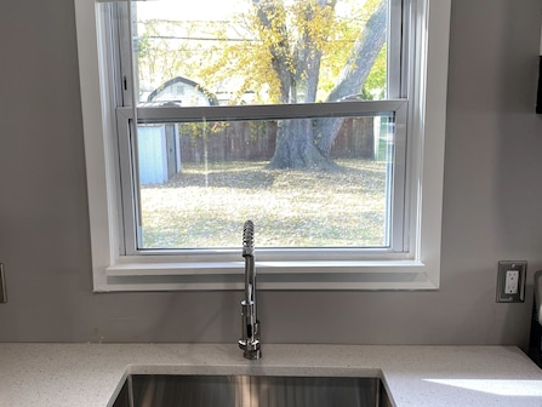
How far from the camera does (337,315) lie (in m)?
1.74

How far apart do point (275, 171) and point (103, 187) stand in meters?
0.51

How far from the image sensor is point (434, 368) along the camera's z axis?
1.59m

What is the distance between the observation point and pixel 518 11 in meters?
1.61

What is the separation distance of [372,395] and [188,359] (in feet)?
1.71

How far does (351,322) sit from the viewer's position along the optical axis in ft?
5.73

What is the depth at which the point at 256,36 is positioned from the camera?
5.62 ft

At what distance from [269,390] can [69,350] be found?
608 millimetres

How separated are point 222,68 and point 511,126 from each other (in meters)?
0.82

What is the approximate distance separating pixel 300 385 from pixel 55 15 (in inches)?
48.8

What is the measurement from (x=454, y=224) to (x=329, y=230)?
14.0 inches

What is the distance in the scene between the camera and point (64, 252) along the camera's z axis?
172 cm

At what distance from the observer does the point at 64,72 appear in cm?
164

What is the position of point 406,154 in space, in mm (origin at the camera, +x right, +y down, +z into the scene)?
(391, -141, 1741)

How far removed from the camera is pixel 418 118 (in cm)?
170

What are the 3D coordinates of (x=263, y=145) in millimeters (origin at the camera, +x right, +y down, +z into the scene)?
(-23, -171, 1763)

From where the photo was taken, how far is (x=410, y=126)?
1.73 metres

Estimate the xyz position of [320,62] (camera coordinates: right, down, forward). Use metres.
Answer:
(0.14, -0.41, 1.72)
